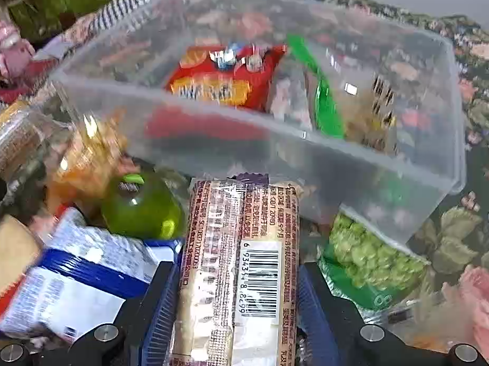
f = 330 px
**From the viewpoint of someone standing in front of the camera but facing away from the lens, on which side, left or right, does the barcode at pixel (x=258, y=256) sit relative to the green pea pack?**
left

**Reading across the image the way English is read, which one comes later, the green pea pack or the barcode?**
the green pea pack

